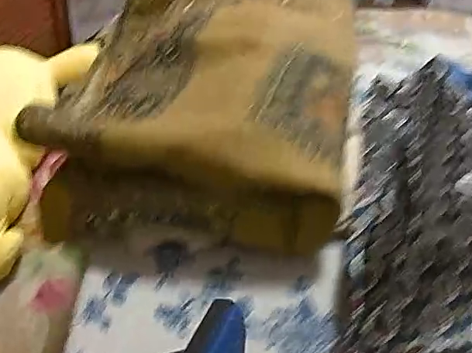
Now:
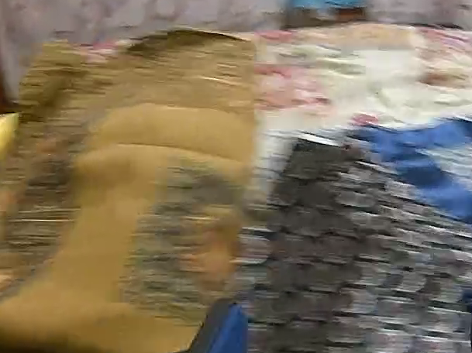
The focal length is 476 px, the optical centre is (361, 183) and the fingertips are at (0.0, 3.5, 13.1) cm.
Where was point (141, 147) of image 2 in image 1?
[256, 30]
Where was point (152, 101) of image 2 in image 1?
[263, 2]
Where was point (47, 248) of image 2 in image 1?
[162, 98]
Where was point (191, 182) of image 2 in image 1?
[307, 58]
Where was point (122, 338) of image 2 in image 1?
[248, 152]
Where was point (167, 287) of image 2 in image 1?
[294, 123]
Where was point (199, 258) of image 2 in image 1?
[319, 111]
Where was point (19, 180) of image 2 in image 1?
[125, 58]
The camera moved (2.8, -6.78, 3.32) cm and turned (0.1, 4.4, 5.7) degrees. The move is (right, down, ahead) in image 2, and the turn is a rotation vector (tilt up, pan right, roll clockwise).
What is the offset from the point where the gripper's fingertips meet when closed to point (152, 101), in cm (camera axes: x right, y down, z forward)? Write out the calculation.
In image 1: (263, 2)
Lens distortion: large, but it has little effect on this depth
Without the rotation = (263, 2) rotated by (-0.1, -4.4, -5.7) degrees = (206, 12)
Disparity in y = 12 - 101 = -89 px
Pixels from centre = 12 - 183 = -171 px
Depth = (focal length × move down - pixels from centre × move ahead) / disparity = (476 × (-6.78) - (-171) × 3.32) / (-89) = (-3227.28 - (-567.72)) / (-89) = -2659.56 / (-89) = 29.9 cm
Right of the camera ≈ -14.3 cm
Down from the camera ≈ -5.6 cm
Offset = (right, down, depth) - fingertips = (-14.3, -5.6, 29.9) - (0.0, 3.5, 13.1) = (-14.3, -9.1, 16.8) cm
Between the fingers? no
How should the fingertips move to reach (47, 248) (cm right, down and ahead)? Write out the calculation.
In image 1: (162, 98)
Lens distortion: too large to triangulate
Estimated depth ≈ 20.8 cm
Right of the camera ≈ -16.4 cm
Down from the camera ≈ 3.4 cm
Offset = (right, down, depth) - fingertips = (-16.4, 3.4, 20.8) - (0.0, 3.5, 13.1) = (-16.4, -0.1, 7.7) cm
Between the fingers? no
